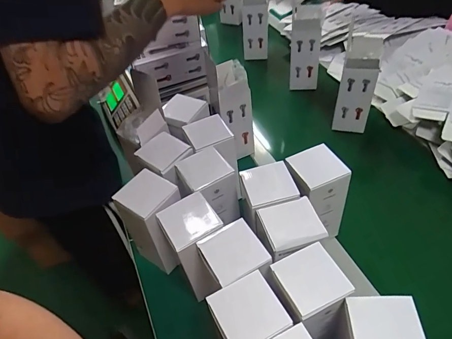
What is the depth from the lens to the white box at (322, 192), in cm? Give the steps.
Edge pixels: (285, 158), (337, 234)
Physical size across the line of sight: about 14.7 cm
Size in the image = sqrt((337 - 285)^2 + (234 - 158)^2) = 92 px
Focal length: about 350 px
Distance = focal length * physical size / size in the image = 350 * 14.7 / 92 = 55.9 cm
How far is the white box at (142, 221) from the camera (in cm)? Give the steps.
Edge pixels: (135, 176), (179, 264)
Physical size across the line of sight: about 15.8 cm
Size in the image = sqrt((179 - 135)^2 + (264 - 176)^2) = 98 px
Distance = focal length * physical size / size in the image = 350 * 15.8 / 98 = 56.4 cm
